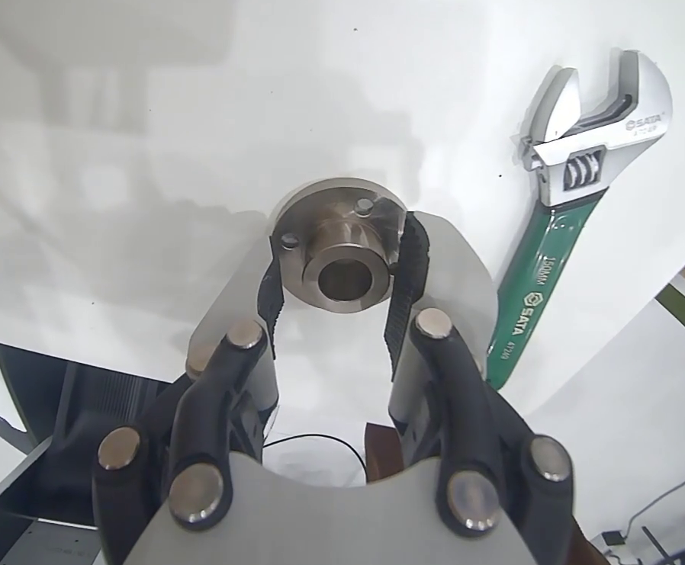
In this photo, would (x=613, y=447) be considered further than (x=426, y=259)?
Yes

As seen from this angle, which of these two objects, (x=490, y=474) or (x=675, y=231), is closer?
(x=490, y=474)

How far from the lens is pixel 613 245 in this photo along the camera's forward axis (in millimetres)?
148

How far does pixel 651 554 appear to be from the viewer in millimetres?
2163

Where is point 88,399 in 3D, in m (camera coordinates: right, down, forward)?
(-0.455, 0.210, 0.658)

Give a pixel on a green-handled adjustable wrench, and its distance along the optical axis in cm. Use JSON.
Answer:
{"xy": [567, 213], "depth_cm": 13.0}

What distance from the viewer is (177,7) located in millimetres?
95

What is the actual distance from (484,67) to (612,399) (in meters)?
1.54

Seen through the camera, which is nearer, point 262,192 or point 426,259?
point 426,259

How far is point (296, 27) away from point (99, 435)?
2.553 ft

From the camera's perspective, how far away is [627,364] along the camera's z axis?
1165 mm

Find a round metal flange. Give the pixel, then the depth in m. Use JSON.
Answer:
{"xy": [341, 277], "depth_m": 0.120}

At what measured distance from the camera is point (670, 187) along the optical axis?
0.13 m

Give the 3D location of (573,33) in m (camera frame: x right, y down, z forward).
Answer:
(0.069, -0.074, 0.100)

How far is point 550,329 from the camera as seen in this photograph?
177 mm

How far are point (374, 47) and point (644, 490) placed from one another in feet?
7.76

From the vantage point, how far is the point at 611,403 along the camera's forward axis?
1.28m

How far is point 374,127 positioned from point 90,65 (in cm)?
9.0

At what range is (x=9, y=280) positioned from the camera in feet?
0.51
